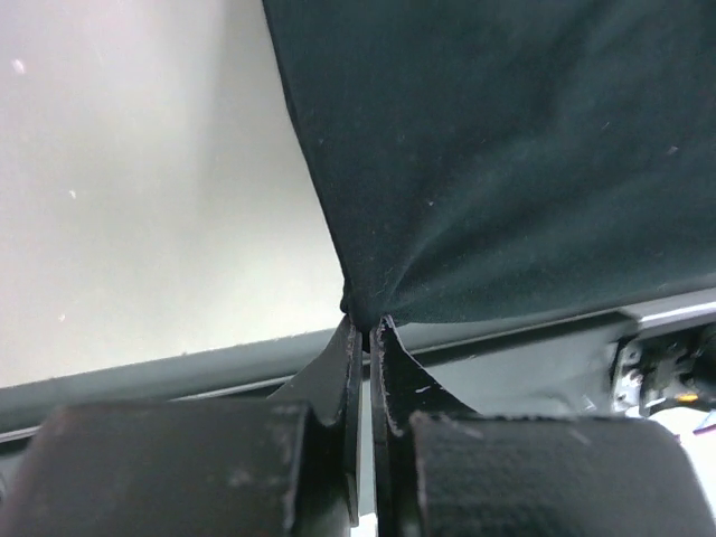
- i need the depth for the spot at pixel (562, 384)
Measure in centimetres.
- 33.9 centimetres.
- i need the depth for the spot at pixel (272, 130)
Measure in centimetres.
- 20.8 centimetres.
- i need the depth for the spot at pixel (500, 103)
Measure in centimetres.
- 23.4 centimetres.
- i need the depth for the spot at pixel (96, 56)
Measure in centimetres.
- 17.6 centimetres.
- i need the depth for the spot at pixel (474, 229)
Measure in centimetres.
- 24.0 centimetres.
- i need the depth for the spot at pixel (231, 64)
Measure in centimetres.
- 19.2 centimetres.
